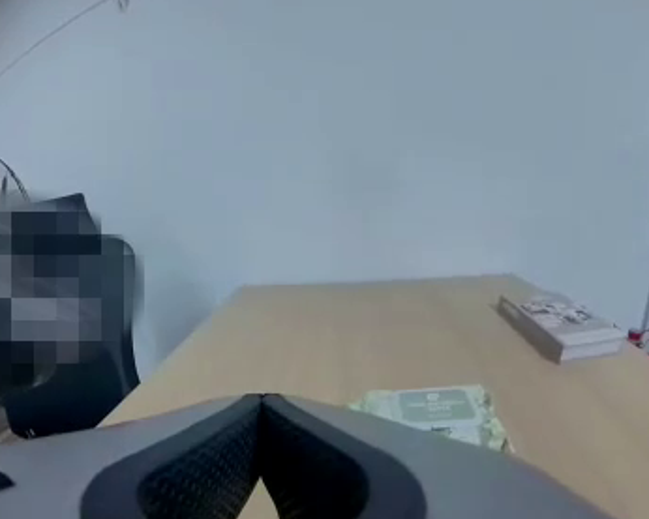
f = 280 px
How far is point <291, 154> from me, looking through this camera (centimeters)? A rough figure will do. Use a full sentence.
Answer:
From the viewpoint of this photo, point <291, 154> is 94 cm away.
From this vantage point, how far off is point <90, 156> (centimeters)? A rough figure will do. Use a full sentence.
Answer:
In this image, the depth of point <90, 156> is roughly 94 cm.
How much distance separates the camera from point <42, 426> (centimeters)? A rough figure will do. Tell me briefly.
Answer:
Point <42, 426> lies at roughly 48 cm from the camera.
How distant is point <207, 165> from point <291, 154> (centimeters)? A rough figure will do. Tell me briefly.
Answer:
As the crow flies, point <291, 154> to point <207, 165> is 32 cm.
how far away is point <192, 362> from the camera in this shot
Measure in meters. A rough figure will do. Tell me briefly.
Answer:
The distance from the camera to point <192, 362> is 0.52 m.
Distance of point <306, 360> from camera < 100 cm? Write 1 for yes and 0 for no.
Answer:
1
